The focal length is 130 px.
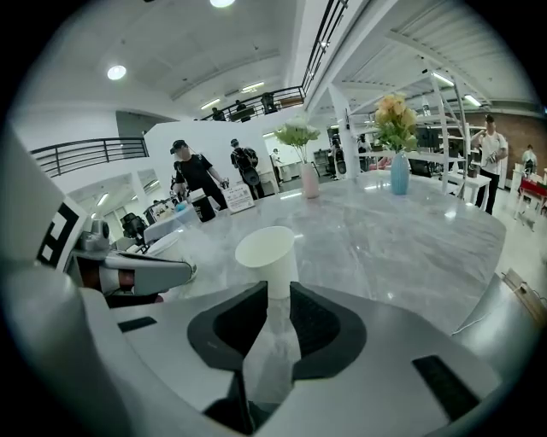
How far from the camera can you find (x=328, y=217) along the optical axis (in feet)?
1.016

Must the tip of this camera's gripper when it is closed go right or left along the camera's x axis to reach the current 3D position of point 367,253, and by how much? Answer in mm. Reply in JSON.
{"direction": "right", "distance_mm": 149}

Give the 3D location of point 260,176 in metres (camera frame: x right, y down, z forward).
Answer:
(-0.436, -1.141, 3.237)

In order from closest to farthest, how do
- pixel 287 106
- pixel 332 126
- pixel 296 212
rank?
1. pixel 296 212
2. pixel 287 106
3. pixel 332 126

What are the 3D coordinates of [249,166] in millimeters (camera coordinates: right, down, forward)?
(-637, -1238, 2782)

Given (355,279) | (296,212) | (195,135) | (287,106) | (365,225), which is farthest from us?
(287,106)

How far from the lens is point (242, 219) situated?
46.7cm

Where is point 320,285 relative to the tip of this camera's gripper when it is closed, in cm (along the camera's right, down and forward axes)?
(6.5, 3.4, 4.8)

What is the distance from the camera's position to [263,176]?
3.233m

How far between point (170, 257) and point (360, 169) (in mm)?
3262

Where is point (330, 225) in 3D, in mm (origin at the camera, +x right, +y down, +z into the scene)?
(118, 13, 274)

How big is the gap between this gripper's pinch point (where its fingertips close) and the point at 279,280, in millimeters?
34

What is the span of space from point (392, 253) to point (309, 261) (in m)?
0.131

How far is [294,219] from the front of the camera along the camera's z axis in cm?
34.9

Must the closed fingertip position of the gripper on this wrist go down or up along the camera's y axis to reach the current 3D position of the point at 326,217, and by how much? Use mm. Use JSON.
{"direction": "up", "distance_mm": 60}

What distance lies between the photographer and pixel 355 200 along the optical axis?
1.160 ft

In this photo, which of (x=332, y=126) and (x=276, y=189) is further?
(x=332, y=126)

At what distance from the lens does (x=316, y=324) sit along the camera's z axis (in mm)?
66

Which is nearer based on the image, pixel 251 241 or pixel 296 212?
pixel 251 241

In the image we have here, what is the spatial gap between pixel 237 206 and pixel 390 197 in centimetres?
57.3

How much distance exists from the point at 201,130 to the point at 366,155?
4064mm

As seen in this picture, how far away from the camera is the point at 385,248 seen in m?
0.167

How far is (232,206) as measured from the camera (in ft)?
1.835

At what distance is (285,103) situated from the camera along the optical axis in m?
3.828

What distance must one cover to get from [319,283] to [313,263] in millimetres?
39

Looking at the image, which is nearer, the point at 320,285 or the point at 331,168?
the point at 320,285

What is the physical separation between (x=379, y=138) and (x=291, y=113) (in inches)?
199.98
